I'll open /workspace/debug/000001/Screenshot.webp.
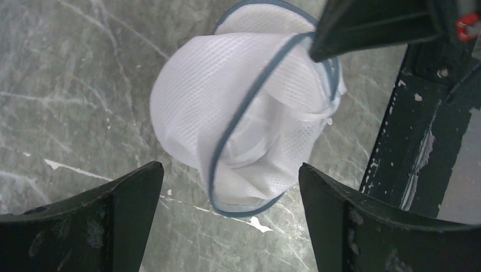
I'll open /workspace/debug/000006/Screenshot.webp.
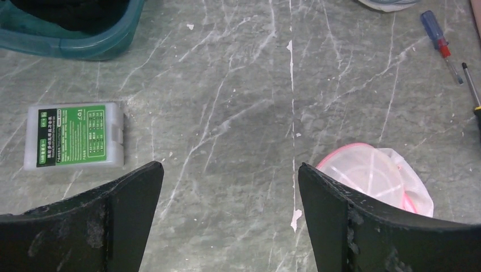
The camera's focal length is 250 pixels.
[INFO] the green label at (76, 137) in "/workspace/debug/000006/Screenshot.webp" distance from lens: 0.31 m
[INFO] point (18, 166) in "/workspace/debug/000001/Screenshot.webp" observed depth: 0.33 m
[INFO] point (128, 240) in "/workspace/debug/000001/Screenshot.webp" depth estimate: 0.10 m
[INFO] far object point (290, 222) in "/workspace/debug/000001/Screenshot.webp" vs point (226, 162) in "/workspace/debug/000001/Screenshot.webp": point (290, 222) in "/workspace/debug/000001/Screenshot.webp"
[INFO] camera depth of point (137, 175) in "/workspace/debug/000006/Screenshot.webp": 0.11 m
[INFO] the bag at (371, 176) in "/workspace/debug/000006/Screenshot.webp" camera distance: 0.35 m
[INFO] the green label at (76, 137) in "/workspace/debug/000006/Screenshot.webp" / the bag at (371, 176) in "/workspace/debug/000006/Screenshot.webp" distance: 0.41 m
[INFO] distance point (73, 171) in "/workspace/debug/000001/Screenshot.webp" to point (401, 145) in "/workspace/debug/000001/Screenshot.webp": 0.46 m
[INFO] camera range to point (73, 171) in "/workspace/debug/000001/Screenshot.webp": 0.33 m
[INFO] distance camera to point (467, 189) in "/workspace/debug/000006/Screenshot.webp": 0.43 m
